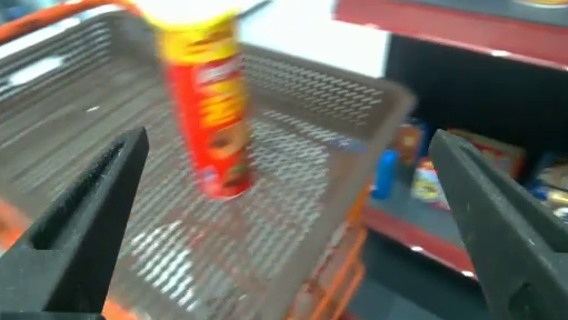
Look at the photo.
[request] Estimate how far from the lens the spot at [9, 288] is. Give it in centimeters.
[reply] Approximately 6.5 cm.
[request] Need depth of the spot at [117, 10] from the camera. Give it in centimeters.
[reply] Maybe 56.0 cm.
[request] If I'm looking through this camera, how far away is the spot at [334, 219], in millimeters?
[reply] 314 mm, roughly.
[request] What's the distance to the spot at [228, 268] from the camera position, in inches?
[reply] The depth is 14.0 in.
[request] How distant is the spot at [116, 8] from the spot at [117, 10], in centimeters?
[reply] About 1.0 cm apart.
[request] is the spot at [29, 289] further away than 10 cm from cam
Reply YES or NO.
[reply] NO
